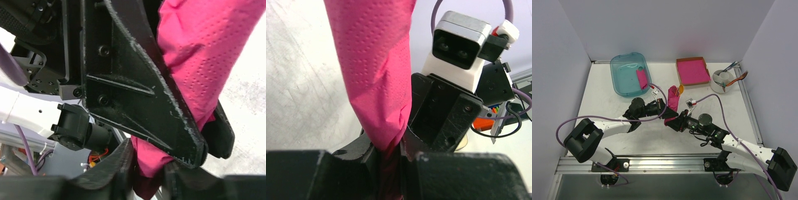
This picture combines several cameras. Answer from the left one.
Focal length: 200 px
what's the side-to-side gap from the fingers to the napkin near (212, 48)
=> right: 2.4 centimetres
